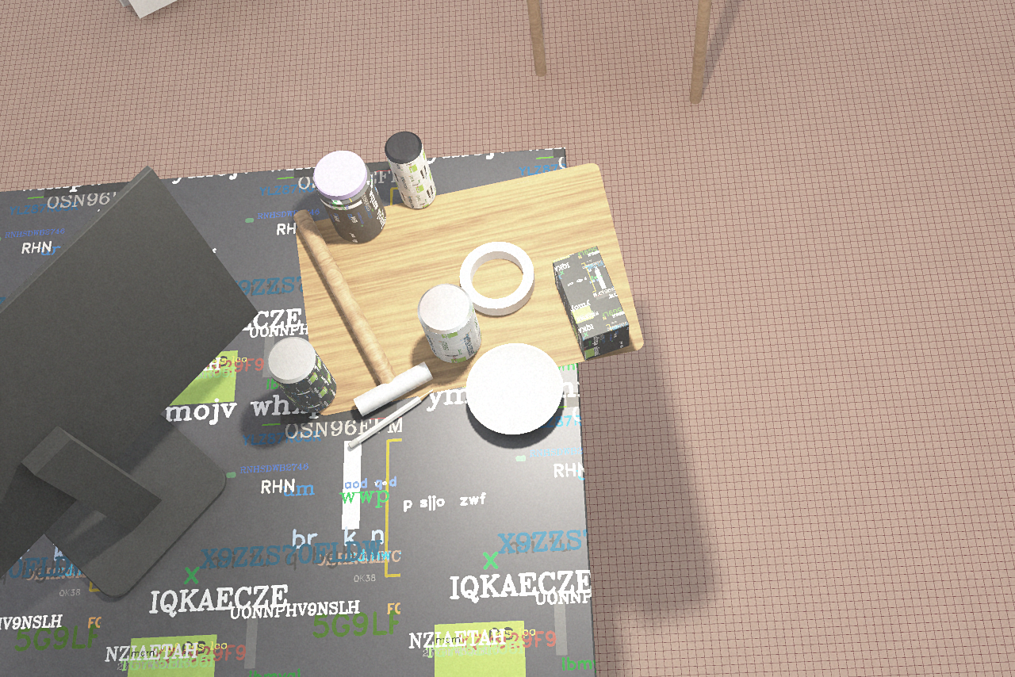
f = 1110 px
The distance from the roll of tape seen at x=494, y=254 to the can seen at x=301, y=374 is 0.34 meters.
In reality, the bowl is 0.13 meters wide.
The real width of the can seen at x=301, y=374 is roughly 0.06 meters.
